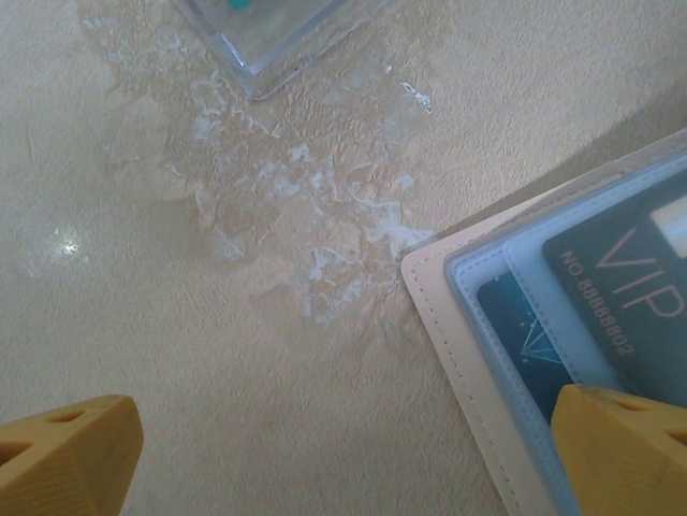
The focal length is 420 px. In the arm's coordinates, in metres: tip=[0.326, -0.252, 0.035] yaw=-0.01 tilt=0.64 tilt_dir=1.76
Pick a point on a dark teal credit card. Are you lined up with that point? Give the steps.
Dark teal credit card: pixel (633, 291)
Where the gripper would land, going straight down: (352, 395)
Offset right in the image: about 0.063 m
Offset up in the image: about 0.026 m
Image right, in the arm's axes = (cos(yaw), sin(yaw)) = (cos(-0.01), sin(-0.01)) = (1.000, -0.010)
Image up, in the arm's axes = (-sin(yaw), cos(yaw)) = (0.010, 1.000)
Move = offset right * image right + offset up * image up = 0.063 * (1.000, -0.010) + 0.026 * (0.010, 1.000) = (0.063, 0.025) m
New position = tip + move = (0.326, -0.252) + (0.063, 0.025) = (0.389, -0.227) m
Distance to move = sqrt(0.063^2 + 0.025^2) = 0.068 m
Lined up (within 0.02 m)? 0.068 >= 0.02, so no
